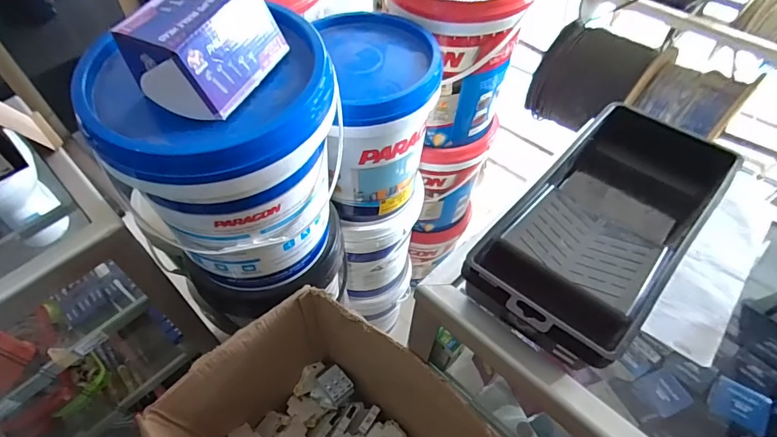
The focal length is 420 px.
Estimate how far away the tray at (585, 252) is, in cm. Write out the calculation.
Edge pixels: (669, 125), (527, 338)
Real size ≈ 28.0 cm
Size in pixels = √((669 - 527)² + (338 - 125)²) = 256 px
Depth = focal length · real size / size in pixels = 420 · 28.0 / 256 = 45.9 cm
